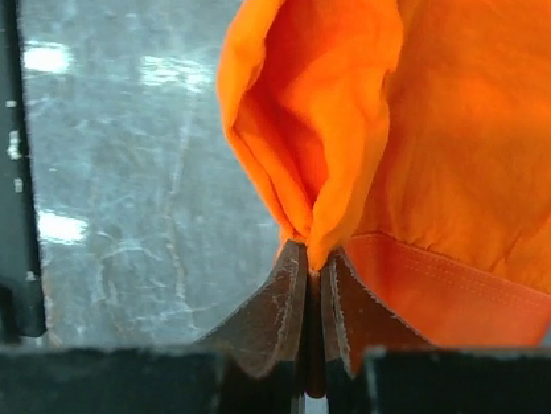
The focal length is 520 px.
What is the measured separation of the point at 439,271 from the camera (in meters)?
0.176

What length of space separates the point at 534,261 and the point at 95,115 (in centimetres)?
17.5

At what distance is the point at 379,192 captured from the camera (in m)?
0.172

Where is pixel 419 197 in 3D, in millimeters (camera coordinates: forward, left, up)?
(172, -49, 3)

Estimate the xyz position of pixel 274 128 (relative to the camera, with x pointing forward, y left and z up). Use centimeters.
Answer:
(13.2, 0.0, 2.0)

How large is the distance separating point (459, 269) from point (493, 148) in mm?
43

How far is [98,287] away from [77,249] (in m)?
0.020

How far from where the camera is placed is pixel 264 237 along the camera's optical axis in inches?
8.40

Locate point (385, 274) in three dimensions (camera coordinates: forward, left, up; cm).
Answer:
(18.1, -3.9, -2.4)

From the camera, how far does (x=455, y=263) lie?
174 millimetres

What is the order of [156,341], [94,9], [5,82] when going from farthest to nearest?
[156,341] → [5,82] → [94,9]

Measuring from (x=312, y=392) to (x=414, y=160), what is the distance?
0.092 meters

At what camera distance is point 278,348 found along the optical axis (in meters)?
0.077

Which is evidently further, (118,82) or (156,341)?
(156,341)

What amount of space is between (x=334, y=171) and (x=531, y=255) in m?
0.087

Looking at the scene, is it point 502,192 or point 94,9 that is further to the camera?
point 94,9

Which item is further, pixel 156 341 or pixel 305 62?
pixel 156 341

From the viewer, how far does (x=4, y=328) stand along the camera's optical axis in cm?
26.7

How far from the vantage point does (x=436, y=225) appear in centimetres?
17.3

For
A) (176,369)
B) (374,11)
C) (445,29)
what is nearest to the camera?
(176,369)

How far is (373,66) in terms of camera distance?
0.414 ft

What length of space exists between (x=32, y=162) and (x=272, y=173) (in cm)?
14.8

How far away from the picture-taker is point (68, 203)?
0.235 metres
